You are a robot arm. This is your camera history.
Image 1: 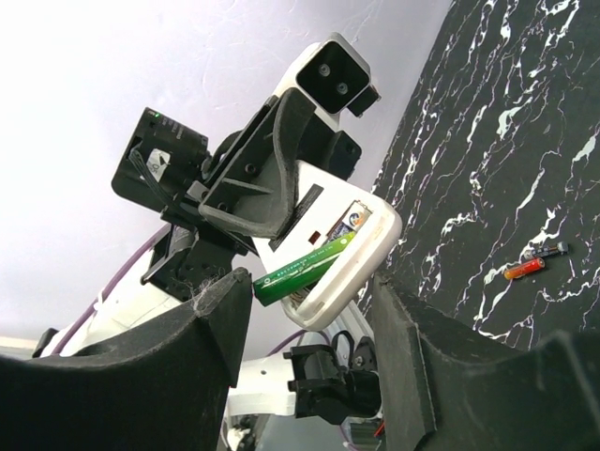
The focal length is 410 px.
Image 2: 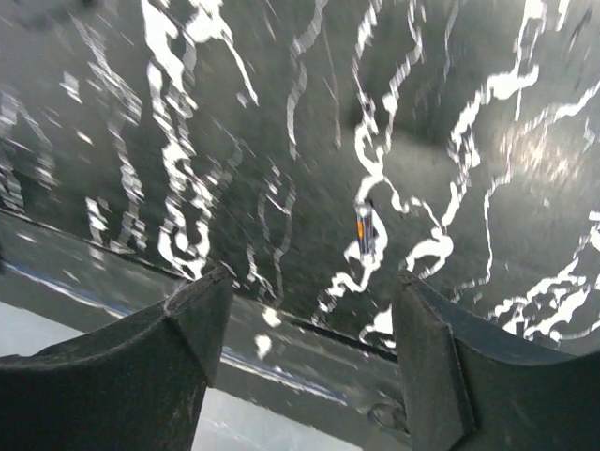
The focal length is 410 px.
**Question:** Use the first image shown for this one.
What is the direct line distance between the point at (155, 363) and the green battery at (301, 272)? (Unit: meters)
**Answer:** 0.081 m

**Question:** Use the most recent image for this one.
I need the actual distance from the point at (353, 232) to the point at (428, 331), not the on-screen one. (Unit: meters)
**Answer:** 0.169 m

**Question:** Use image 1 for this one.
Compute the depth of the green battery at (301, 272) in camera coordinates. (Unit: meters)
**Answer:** 0.145 m

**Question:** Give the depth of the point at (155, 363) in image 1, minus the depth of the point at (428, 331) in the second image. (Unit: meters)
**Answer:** -0.027 m

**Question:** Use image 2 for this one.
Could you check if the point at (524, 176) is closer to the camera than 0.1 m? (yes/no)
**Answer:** No

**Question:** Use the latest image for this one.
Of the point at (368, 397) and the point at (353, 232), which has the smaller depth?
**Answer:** The point at (353, 232)

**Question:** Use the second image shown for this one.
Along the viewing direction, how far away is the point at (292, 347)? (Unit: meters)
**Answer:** 0.337 m

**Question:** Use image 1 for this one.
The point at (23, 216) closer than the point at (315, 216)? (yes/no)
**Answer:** No

